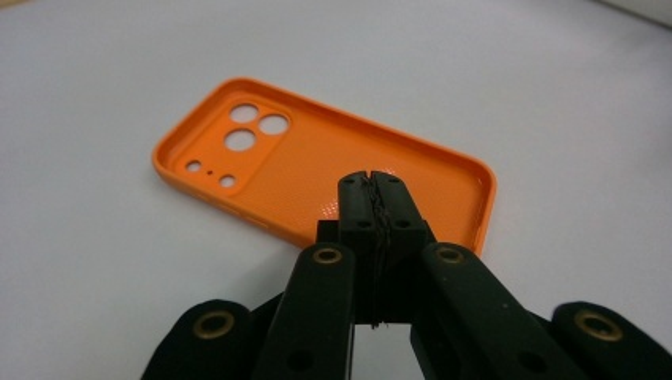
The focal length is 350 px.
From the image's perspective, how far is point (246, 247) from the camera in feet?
0.488

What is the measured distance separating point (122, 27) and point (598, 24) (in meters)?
0.353

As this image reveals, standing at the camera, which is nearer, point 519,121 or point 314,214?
point 314,214

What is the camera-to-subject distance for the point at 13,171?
6.73 inches

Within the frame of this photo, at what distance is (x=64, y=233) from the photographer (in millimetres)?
152

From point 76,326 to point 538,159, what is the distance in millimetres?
222

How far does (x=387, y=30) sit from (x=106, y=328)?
0.240m

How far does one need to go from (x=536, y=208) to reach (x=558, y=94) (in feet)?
0.305

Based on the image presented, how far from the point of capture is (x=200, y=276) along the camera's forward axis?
0.141 m

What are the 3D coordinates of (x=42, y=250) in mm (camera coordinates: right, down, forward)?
(-126, 26, 147)

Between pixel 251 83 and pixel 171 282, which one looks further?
pixel 251 83

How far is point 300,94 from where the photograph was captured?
20.7 centimetres

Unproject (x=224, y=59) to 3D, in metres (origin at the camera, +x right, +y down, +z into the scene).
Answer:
(-0.074, -0.087, 0.226)

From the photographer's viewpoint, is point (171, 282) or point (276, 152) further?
point (276, 152)

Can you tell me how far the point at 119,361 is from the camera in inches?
4.83

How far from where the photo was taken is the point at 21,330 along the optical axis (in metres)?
0.128

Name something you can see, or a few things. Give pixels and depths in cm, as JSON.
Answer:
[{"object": "phone case", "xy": [317, 170], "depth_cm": 17.1}]

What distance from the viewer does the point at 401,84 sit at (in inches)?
8.40
